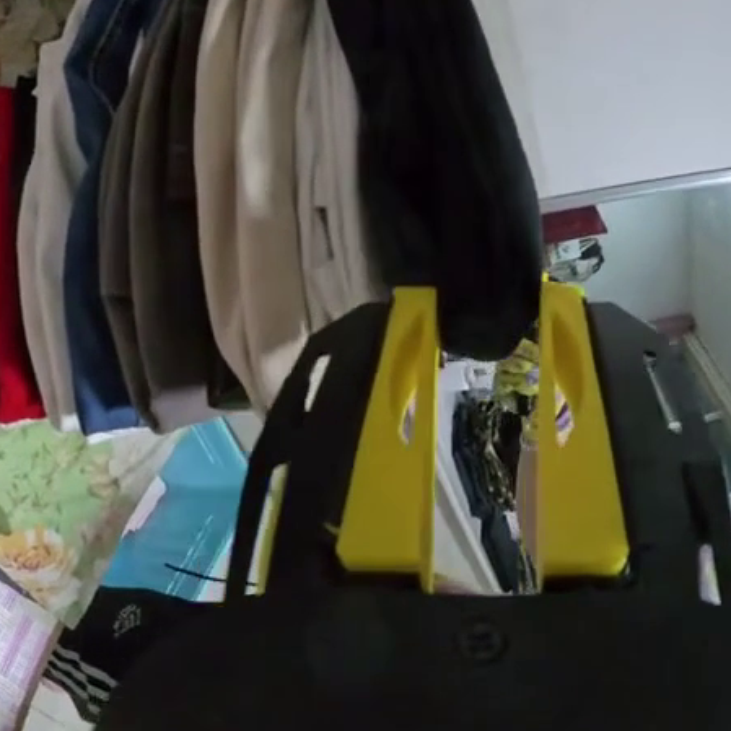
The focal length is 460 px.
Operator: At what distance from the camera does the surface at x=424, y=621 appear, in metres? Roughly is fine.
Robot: The depth is 0.05 m.
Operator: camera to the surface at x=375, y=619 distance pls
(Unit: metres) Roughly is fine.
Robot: Its depth is about 0.06 m.
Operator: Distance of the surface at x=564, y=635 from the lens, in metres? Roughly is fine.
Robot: Somewhere near 0.05 m.
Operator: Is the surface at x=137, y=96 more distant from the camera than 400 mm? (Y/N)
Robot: N
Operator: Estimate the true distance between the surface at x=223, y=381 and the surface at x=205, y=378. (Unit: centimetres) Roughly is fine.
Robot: 1 cm
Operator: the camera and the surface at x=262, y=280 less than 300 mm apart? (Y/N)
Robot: Y
